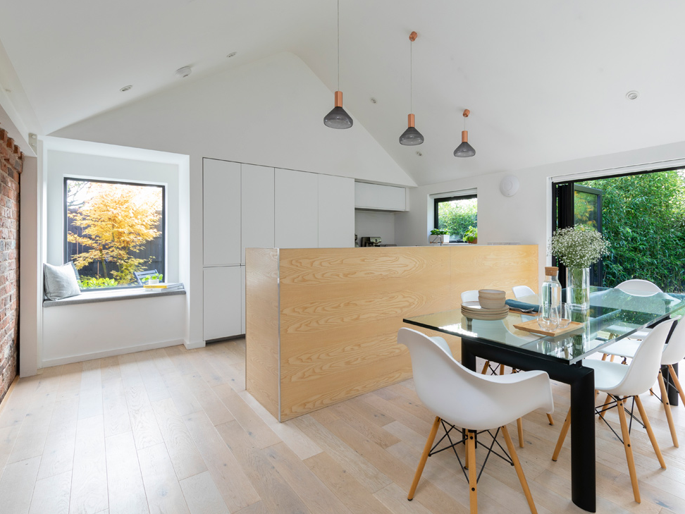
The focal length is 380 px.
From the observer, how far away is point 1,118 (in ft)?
9.15

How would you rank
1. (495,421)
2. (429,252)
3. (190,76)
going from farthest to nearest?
(190,76) > (429,252) > (495,421)

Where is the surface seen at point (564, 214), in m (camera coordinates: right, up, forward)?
(2.74, 0.52, 4.21)

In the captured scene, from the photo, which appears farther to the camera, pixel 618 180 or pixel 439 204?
pixel 439 204

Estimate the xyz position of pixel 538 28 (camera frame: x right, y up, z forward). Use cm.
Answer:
(159, 183, 279)

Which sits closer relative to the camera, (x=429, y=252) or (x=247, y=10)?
(x=247, y=10)

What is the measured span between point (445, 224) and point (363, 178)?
1529mm

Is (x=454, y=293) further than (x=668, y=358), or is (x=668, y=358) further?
(x=454, y=293)

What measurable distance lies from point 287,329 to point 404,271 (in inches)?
40.8

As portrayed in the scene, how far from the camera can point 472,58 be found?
11.2 feet

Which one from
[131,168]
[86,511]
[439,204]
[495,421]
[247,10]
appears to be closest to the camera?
[495,421]

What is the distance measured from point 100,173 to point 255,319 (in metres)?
3.04

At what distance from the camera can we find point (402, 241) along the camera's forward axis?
6454 mm

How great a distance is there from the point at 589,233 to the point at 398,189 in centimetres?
418

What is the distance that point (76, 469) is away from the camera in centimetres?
210

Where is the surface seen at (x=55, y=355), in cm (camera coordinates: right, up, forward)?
(-258, -91, 389)

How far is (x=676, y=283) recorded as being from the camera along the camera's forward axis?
4277mm

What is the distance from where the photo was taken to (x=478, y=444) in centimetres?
201

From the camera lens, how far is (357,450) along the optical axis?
206 centimetres

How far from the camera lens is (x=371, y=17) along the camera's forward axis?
11.7ft

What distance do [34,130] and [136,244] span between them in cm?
165

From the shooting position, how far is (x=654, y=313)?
1.99 meters

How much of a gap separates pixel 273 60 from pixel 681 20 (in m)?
3.91
